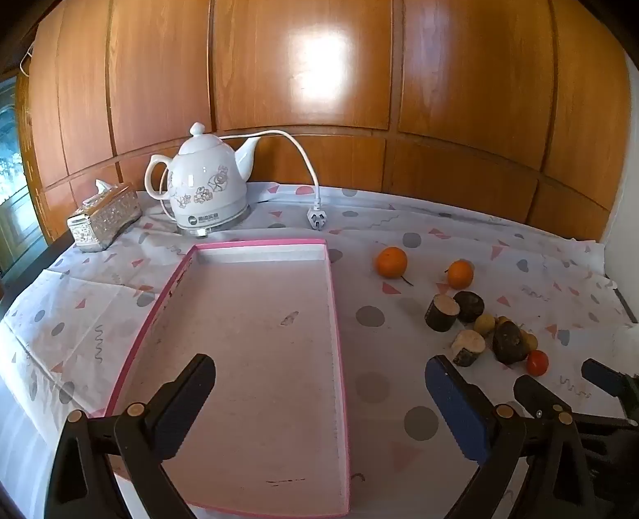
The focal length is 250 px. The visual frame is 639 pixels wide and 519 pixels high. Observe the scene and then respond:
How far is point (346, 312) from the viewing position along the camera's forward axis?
0.847 ft

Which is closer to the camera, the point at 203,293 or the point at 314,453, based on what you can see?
the point at 314,453

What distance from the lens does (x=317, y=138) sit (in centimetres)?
47.2

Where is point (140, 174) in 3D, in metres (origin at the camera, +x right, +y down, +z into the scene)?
(-0.509, -0.256, 0.561)

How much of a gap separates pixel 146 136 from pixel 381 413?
753 millimetres

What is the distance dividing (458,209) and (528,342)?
351 mm

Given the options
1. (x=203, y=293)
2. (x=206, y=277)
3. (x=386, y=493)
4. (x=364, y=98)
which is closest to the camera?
(x=386, y=493)

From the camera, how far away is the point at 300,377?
0.637 feet

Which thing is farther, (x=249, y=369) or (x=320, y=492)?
(x=249, y=369)

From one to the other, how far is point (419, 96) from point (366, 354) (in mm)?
463

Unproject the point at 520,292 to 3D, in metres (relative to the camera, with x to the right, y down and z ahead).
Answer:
(0.314, 0.044, 0.300)

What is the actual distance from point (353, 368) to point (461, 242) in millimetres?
289

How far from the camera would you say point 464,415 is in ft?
0.208

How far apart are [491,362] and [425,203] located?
36.3 centimetres

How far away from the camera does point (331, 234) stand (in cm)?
36.1

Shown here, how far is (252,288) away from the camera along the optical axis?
0.288 m

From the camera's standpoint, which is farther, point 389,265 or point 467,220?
point 467,220

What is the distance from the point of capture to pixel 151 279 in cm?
30.7

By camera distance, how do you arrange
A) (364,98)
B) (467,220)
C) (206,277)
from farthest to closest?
1. (467,220)
2. (364,98)
3. (206,277)

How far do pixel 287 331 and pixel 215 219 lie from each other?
267mm

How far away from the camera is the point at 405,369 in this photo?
202mm

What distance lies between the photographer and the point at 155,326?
0.705 ft

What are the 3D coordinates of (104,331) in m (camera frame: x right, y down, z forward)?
(-0.270, 0.082, 0.222)
